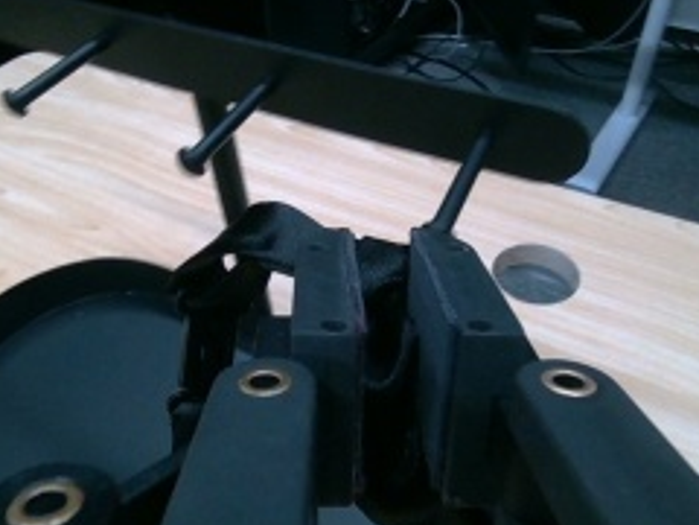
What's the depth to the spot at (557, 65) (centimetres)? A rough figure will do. Maybe 176 cm.
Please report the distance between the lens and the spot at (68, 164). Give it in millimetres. 481 mm from the camera.
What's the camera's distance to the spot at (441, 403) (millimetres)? I'd say 81 mm.
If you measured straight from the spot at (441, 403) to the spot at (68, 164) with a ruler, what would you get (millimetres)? About 471 mm, straight-line.
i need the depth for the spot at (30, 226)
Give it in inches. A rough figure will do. The depth is 17 in.
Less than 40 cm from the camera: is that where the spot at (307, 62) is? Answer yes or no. Yes.
